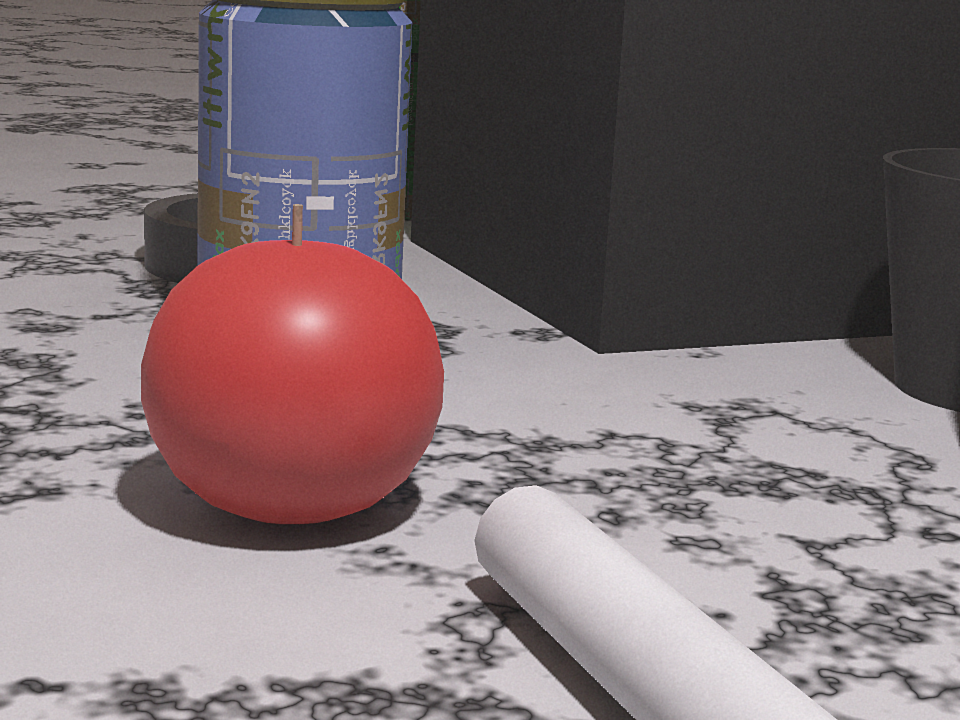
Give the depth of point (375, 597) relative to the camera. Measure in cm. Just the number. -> 38
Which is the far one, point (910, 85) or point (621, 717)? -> point (910, 85)
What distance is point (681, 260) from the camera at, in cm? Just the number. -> 60
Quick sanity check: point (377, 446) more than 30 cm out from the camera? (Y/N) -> Y
